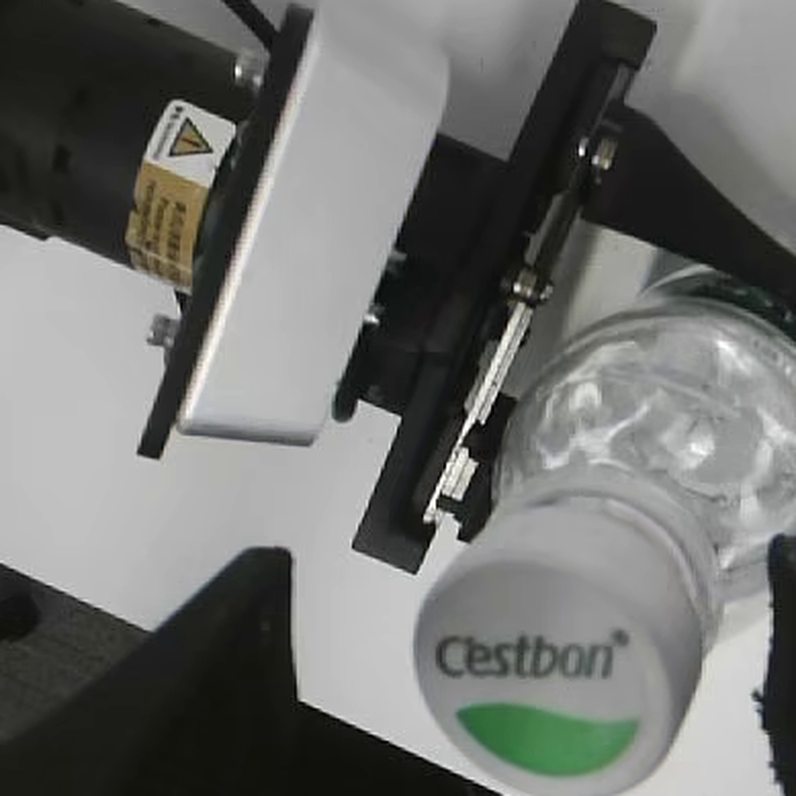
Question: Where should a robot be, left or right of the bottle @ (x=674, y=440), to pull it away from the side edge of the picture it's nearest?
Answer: left

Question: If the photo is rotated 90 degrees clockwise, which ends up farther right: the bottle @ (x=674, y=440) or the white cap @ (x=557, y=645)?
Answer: the bottle

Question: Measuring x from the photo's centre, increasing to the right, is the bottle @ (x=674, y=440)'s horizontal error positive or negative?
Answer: positive

